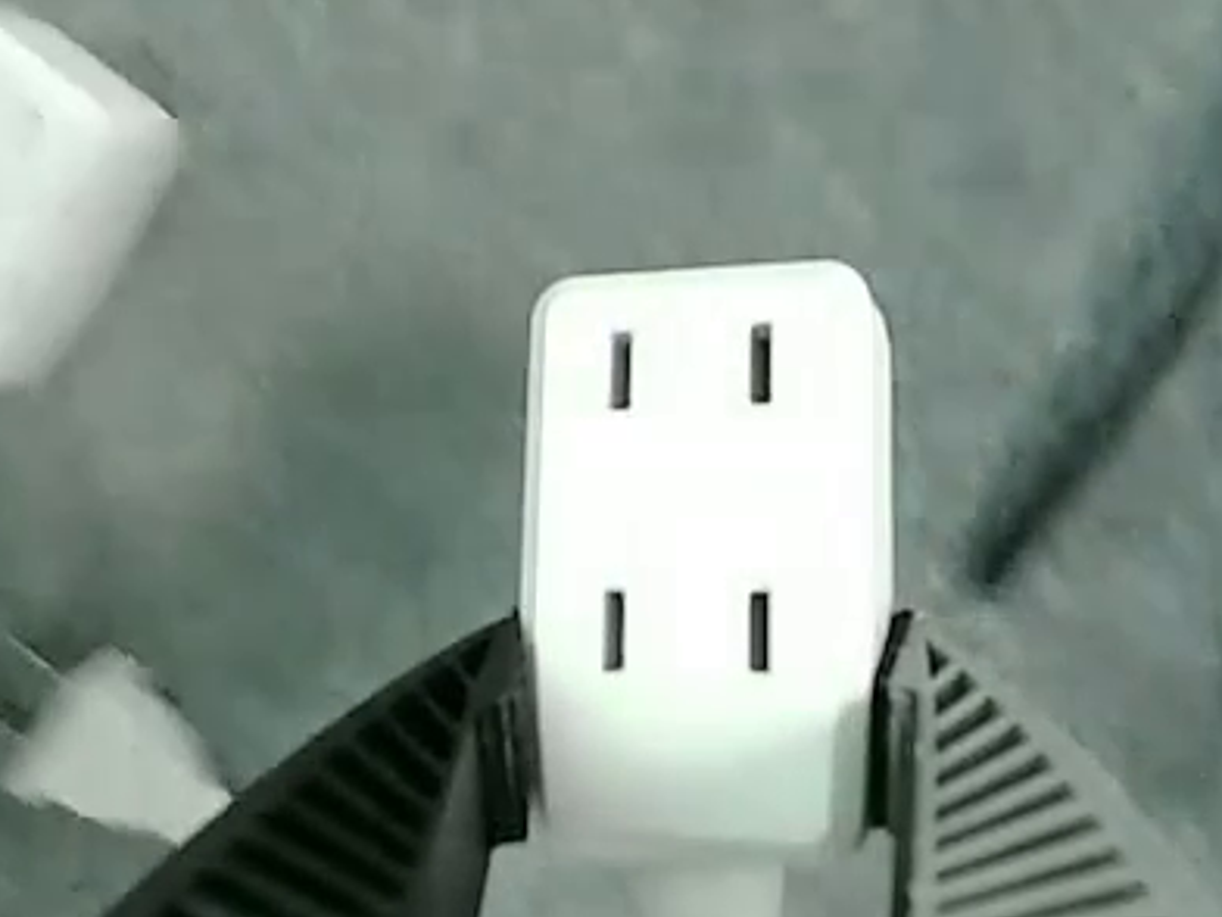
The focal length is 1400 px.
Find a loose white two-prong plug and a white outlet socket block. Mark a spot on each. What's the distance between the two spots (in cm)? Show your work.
Loose white two-prong plug: at (101, 753), depth ≈ 20.5 cm
White outlet socket block: at (706, 503), depth ≈ 12.3 cm
Difference across the image ≈ 9.1 cm
Depth difference = 20.5 − 12.3 = 8.2 cm
Total distance = √(difference across the image² + depth difference²) = √(9.1² + 8.2²) = 12.2 cm
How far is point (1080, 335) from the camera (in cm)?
18.3
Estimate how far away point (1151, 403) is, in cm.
18.2
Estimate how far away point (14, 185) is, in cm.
19.3
